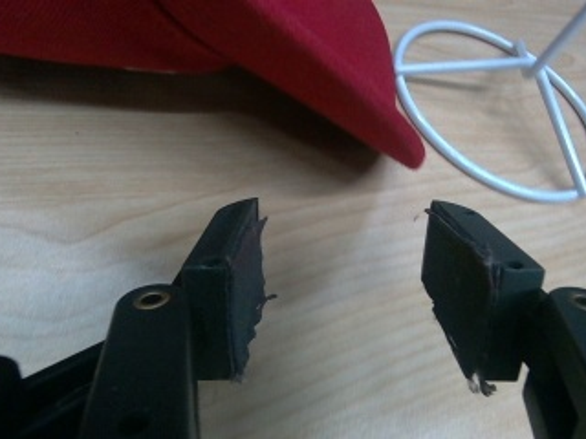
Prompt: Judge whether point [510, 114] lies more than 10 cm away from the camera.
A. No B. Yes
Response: B

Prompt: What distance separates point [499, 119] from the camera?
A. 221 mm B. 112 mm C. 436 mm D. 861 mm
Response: A

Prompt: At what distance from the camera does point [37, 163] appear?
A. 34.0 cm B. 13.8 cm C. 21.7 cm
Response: B

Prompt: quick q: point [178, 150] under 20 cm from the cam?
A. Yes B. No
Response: A

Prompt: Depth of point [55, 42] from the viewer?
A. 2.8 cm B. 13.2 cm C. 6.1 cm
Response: B

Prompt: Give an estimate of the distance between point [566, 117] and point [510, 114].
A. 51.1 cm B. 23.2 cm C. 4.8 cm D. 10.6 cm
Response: C

